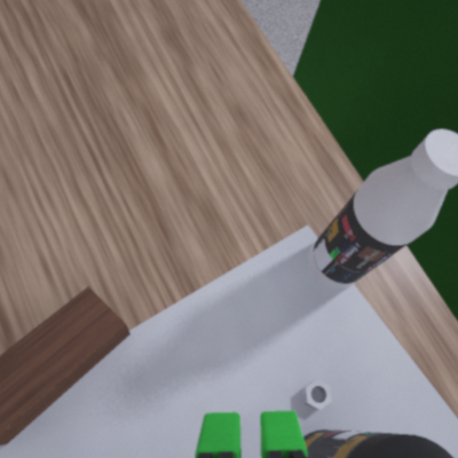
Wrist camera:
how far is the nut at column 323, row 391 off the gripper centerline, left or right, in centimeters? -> right: 5.9
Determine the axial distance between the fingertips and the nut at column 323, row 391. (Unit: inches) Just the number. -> 7.2
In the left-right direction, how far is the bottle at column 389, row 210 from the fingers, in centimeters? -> right: 8.6
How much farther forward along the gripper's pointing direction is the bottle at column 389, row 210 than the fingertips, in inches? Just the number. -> 5.1
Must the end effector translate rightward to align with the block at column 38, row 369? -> No.
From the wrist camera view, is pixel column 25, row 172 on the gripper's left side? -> Yes.
